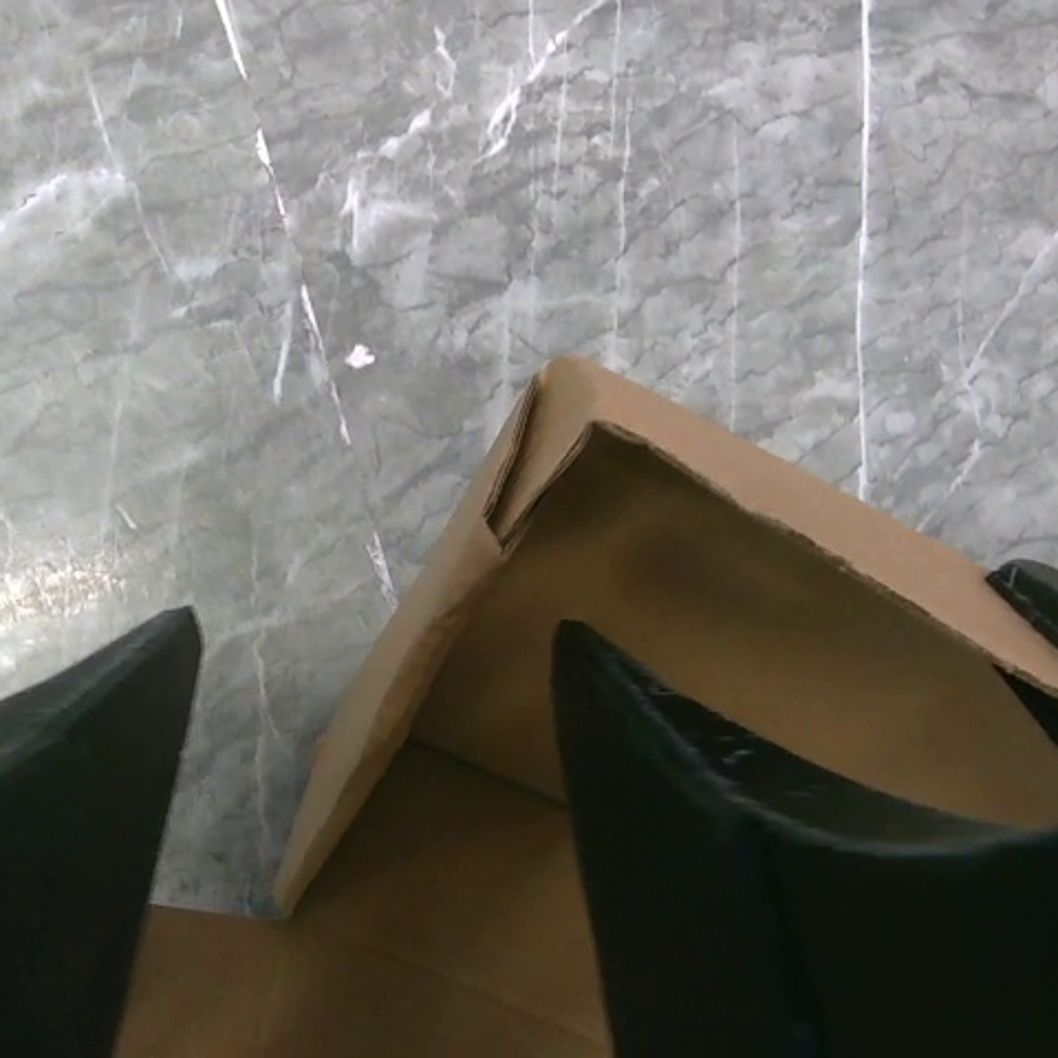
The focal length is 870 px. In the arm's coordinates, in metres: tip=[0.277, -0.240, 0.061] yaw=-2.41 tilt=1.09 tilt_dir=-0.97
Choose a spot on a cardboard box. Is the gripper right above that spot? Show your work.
Cardboard box: at (829, 627)
Where the gripper would land: (329, 652)
Offset right in the picture ≈ 0.085 m
Offset up in the picture ≈ 0.004 m
Picture right, in the arm's axes = (cos(yaw), sin(yaw)) = (cos(-2.41), sin(-2.41)) = (-0.744, -0.668)
Picture up, in the arm's axes = (-sin(yaw), cos(yaw)) = (0.668, -0.744)
Move = offset right * picture right + offset up * picture up = 0.085 * (-0.744, -0.668) + 0.004 * (0.668, -0.744) = (-0.061, -0.060) m
Target = tip + move = (0.277, -0.240) + (-0.061, -0.060) = (0.216, -0.300) m
Length of the move = sqrt((-0.061)^2 + (-0.060)^2) = 0.086 m
Lined up (within 0.02 m)? 0.086 >= 0.02, so no
